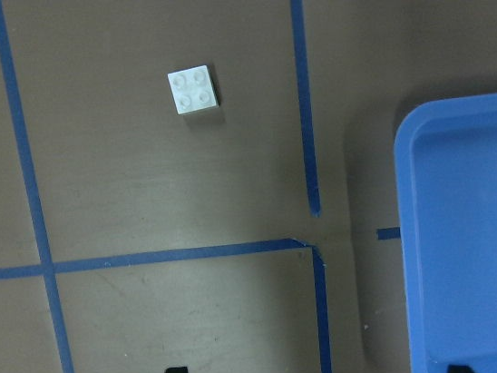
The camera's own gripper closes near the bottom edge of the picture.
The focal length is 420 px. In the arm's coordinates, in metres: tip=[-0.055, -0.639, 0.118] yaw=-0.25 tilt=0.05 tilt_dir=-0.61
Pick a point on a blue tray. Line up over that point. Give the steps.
Blue tray: pixel (485, 162)
Going straight down, the gripper lands at: (292, 261)
Error right in the picture ≈ 0.153 m
Error up in the picture ≈ 0.079 m
Picture right, in the arm's axes = (cos(yaw), sin(yaw)) = (cos(-0.25), sin(-0.25)) = (0.969, -0.247)
Picture up, in the arm's axes = (-sin(yaw), cos(yaw)) = (0.247, 0.969)
Move = error right × picture right + error up × picture up = 0.153 × (0.969, -0.247) + 0.079 × (0.247, 0.969) = (0.168, 0.039) m
Goal = tip + move = (-0.055, -0.639) + (0.168, 0.039) = (0.113, -0.600) m
Distance to move = √(0.168² + 0.039²) = 0.172 m
Lined up already (within 0.02 m)? 0.172 ≥ 0.02, so no
